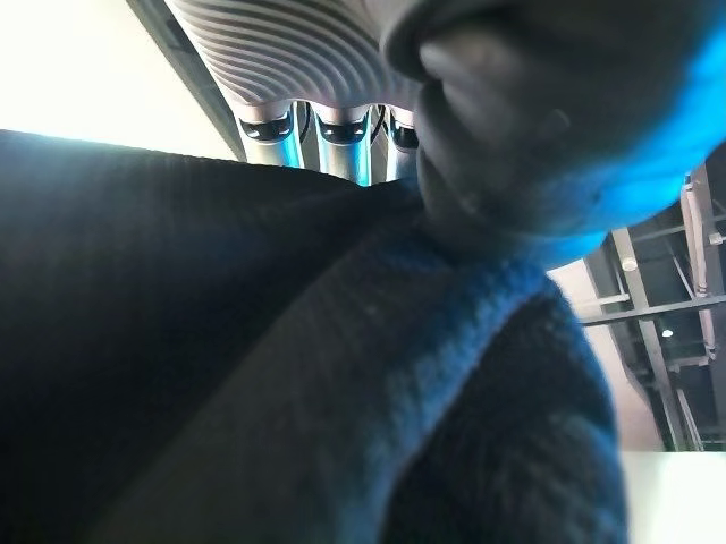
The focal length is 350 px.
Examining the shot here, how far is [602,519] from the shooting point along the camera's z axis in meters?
0.064

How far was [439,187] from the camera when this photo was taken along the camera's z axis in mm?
75

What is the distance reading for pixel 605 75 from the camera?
50mm

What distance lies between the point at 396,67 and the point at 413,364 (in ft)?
0.196

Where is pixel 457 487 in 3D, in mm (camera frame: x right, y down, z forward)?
(18, 41, 74)

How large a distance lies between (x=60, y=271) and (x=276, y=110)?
0.283 feet

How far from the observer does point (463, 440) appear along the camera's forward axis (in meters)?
0.075

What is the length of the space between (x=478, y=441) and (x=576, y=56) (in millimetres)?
68

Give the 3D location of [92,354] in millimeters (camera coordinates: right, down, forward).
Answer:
(-50, 11, 65)

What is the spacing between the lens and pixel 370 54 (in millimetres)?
90

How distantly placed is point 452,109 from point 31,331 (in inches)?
3.44

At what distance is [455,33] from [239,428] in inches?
3.10

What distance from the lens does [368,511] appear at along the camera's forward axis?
6.2 cm

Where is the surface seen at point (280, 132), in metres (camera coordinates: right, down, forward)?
(-0.034, -0.061, 0.133)

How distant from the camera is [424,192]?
0.261 ft

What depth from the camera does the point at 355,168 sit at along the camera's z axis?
150mm

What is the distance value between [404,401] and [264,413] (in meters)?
0.027

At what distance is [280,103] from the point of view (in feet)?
0.412
